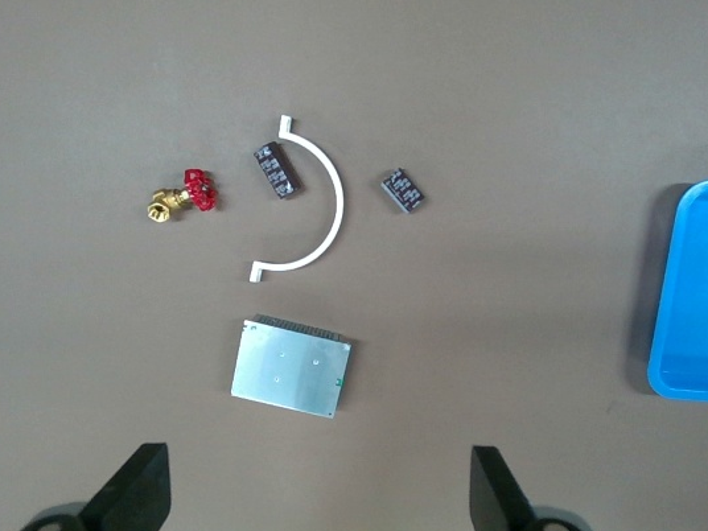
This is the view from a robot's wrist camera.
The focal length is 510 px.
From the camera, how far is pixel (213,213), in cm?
62.4 cm
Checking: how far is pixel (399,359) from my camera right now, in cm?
64.7 cm
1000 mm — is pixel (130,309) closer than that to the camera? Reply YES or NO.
YES
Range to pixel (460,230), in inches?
24.5 in
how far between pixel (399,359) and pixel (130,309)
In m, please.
0.348 m
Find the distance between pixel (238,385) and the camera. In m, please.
0.619 m
